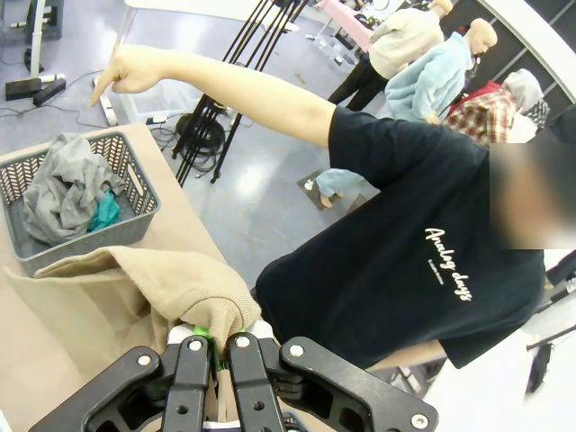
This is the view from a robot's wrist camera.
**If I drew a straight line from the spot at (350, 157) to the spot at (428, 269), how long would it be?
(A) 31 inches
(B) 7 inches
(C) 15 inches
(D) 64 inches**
(B) 7 inches

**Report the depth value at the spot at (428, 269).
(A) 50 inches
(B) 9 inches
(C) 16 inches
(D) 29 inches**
(C) 16 inches

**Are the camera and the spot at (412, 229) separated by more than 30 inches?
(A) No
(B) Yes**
(A) No

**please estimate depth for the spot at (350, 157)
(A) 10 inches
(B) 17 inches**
(B) 17 inches

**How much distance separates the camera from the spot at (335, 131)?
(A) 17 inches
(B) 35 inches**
(A) 17 inches

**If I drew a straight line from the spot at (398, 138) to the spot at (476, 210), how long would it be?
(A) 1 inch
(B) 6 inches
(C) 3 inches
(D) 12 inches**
(B) 6 inches

